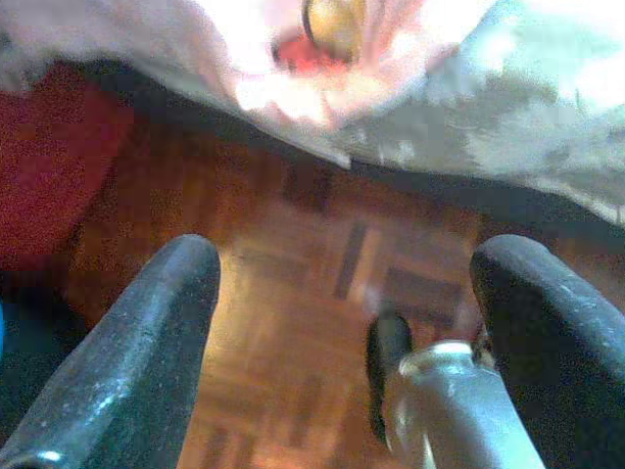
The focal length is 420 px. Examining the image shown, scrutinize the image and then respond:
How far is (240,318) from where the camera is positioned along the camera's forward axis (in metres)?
0.652

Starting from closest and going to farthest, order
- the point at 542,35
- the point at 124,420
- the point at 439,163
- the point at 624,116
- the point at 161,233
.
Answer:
the point at 124,420 < the point at 542,35 < the point at 624,116 < the point at 439,163 < the point at 161,233

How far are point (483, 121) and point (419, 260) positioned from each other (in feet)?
1.302

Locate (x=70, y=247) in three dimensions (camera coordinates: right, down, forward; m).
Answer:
(-0.391, 0.022, 0.658)

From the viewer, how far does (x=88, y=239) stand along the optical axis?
2.148ft

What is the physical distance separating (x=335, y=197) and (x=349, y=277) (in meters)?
0.129

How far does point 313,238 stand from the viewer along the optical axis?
65.6 cm

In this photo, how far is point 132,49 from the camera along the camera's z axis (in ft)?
0.933

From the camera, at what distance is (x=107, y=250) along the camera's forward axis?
651 mm

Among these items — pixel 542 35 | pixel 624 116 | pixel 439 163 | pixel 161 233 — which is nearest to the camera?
pixel 542 35

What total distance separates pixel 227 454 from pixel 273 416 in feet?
0.303

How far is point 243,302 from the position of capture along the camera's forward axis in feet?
2.142

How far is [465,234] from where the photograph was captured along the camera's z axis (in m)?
0.661

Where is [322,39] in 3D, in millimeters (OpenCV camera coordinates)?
(5, -103, 215)

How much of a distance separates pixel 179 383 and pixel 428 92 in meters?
0.254

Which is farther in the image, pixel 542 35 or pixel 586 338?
pixel 542 35

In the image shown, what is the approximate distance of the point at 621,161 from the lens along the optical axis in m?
0.295

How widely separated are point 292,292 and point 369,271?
0.415ft

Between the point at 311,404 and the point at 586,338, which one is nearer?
the point at 586,338

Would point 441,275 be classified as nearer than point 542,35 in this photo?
No

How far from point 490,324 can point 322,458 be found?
2.101 ft

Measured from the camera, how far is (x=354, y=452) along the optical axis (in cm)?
64.3

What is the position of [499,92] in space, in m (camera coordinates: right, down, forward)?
(0.117, -0.089, 0.255)
